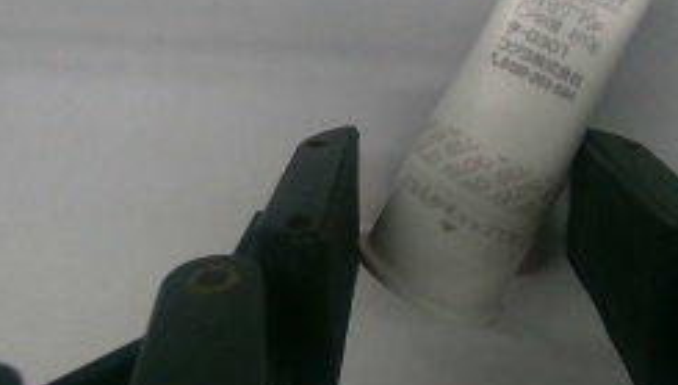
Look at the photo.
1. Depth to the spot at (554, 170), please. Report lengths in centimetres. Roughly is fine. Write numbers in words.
eight centimetres
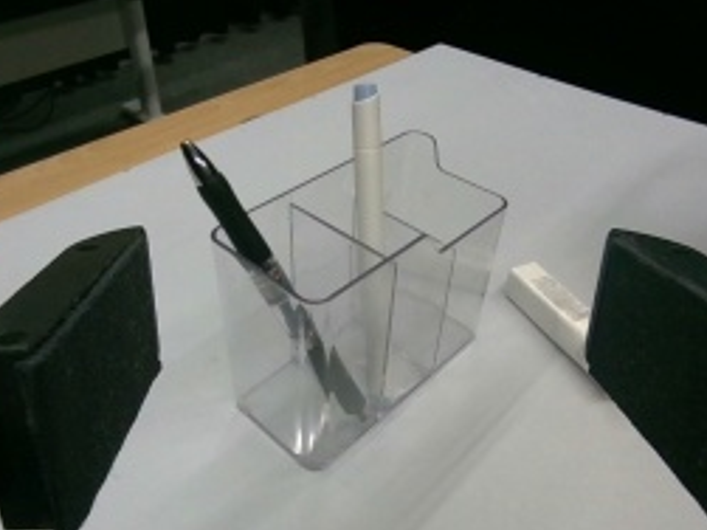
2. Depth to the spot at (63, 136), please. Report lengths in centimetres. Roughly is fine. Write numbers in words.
one hundred eighty-nine centimetres
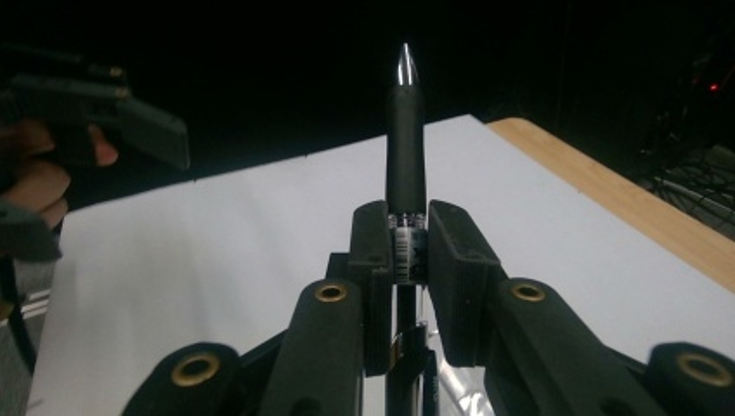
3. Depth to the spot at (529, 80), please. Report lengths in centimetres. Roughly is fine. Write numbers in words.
one hundred twenty-six centimetres
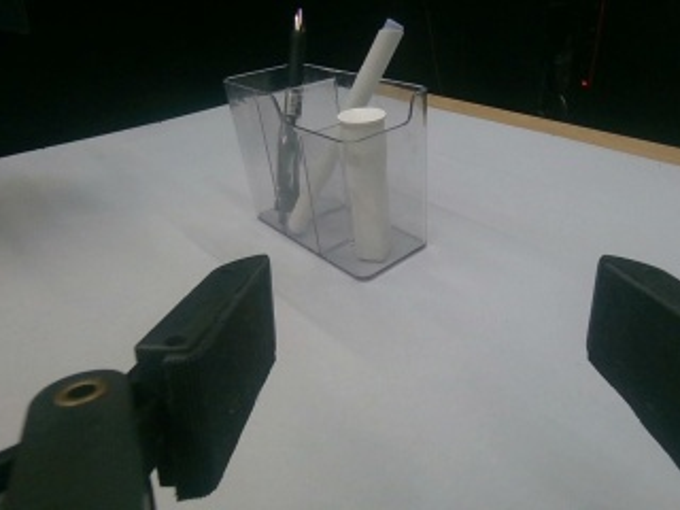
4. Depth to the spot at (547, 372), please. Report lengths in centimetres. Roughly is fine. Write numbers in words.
twenty centimetres
